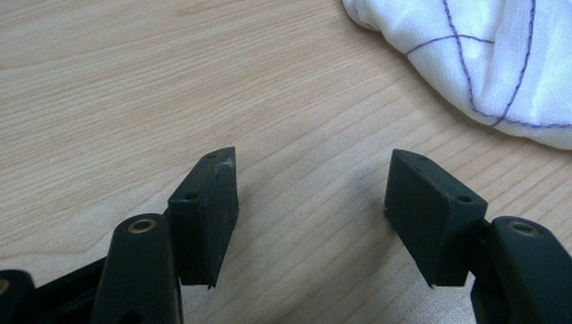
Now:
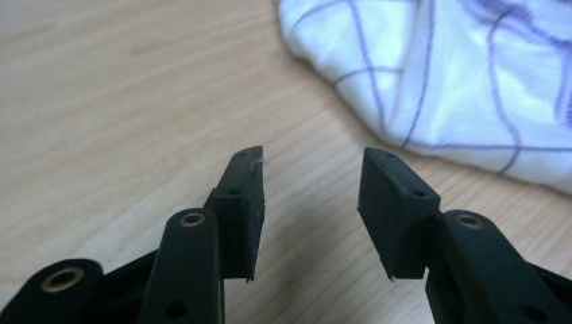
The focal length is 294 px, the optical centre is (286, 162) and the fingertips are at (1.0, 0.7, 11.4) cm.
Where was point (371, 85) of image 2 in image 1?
[458, 53]
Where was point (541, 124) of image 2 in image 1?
out of view
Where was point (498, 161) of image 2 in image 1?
out of view
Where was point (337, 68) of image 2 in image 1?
[414, 34]
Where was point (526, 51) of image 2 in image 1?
out of view
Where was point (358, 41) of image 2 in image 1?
[441, 3]
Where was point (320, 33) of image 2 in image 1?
out of view
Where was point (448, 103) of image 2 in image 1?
[555, 75]
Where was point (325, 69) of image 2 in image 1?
[399, 36]
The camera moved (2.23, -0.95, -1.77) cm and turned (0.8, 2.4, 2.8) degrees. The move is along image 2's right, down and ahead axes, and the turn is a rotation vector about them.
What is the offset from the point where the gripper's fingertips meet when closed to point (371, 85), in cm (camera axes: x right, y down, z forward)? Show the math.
Match in image 1: (458, 53)
Lens distortion: small
Corrected for the turn = (458, 53) rotated by (-0.8, -2.4, -2.8) degrees = (436, 52)
Parallax in x = 436 - 371 = 65 px
Pixels from centre = 436 - 286 = 150 px
Depth = (focal length · move right - pixels from centre · move ahead) / parallax = (294 · 2.23 - 150 · (-1.77)) / 65 = (655.62 - (-265.5)) / 65 = 921.12 / 65 = 14.2 cm
Right of the camera = (x - centre x) · depth / focal length = (371 - 286) · 14.2 / 294 = 4.1 cm
Down from the camera = (y - centre y) · depth / focal length = (85 - 162) · 14.2 / 294 = -3.7 cm
From the fingertips = (right, down, depth) - fingertips = (4.1, -3.7, 14.2) - (1.0, 0.7, 11.4) = (3.1, -4.4, 2.8) cm
Would the fingertips close on that exact spot? no
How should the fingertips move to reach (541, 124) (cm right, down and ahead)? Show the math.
Match in image 1: out of view, so can't triangulate
Depth by eye ≈ 13.7 cm
Right of the camera ≈ 12.1 cm
Down from the camera ≈ -1.8 cm
From the fingertips = (right, down, depth) - fingertips = (12.1, -1.8, 13.7) - (1.0, 0.7, 11.4) = (11.1, -2.5, 2.3) cm
Would the fingertips close on that exact spot? no
